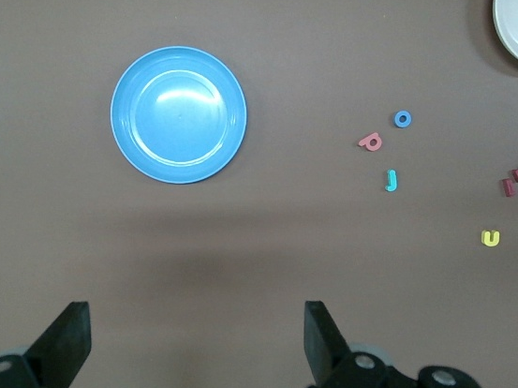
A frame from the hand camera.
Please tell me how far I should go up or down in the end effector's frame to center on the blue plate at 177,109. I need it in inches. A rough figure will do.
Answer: up 5
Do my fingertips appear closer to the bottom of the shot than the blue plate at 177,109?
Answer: Yes.
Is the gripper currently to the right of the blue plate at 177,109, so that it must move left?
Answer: Yes.
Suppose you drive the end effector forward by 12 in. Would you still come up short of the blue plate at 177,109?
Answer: Yes.
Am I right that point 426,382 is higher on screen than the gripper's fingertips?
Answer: No.
